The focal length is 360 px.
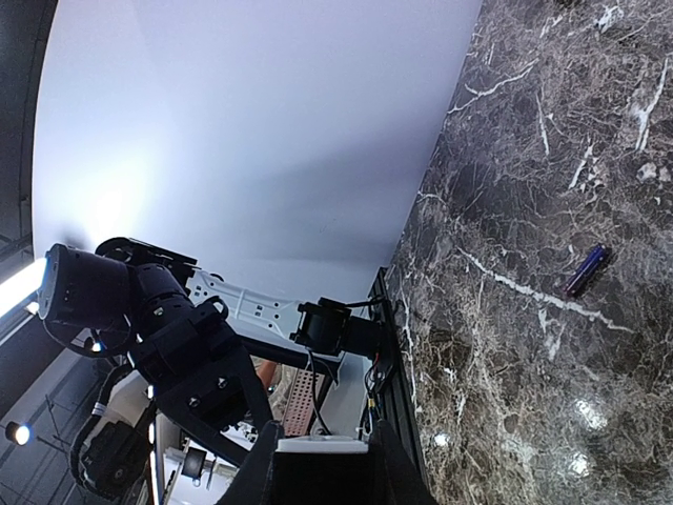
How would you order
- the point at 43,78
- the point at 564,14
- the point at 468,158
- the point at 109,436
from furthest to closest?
the point at 43,78 → the point at 468,158 → the point at 564,14 → the point at 109,436

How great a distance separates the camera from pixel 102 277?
22.0 centimetres

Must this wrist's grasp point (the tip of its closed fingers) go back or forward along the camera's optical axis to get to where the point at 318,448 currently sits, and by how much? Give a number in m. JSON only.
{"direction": "back", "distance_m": 0.024}

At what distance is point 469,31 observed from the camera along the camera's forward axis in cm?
56.7

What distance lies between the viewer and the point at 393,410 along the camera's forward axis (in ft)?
1.501

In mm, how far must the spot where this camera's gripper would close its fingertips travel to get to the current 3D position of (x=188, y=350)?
136

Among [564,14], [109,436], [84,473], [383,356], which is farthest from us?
[383,356]

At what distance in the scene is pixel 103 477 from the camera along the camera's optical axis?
16.3 centimetres

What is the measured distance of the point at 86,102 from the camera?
65.1 cm

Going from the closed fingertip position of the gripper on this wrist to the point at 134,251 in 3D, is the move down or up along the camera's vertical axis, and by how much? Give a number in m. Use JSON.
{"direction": "up", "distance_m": 0.053}

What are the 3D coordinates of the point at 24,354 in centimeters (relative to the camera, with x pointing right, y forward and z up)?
(-301.9, 263.0, -100.6)

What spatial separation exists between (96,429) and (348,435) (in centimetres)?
52.1

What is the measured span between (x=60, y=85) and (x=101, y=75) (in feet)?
0.431

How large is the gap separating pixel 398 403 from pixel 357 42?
62.2 cm

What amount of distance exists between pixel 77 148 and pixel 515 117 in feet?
2.891

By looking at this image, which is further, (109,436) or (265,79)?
(265,79)

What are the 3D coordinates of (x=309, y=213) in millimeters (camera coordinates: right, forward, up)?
(-35, 740, 83)

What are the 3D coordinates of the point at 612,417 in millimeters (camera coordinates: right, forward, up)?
(159, 142, -91)

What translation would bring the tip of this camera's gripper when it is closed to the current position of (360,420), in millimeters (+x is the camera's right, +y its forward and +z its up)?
(58, 484, -237)

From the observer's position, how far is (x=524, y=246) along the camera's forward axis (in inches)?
11.22

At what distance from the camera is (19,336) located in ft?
8.355

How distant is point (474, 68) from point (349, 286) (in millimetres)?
517

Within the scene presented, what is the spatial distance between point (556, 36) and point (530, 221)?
8.16 inches

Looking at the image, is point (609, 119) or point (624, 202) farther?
point (609, 119)

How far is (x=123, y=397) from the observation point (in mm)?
208

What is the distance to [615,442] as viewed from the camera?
0.132 metres

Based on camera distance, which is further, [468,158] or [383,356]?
[383,356]
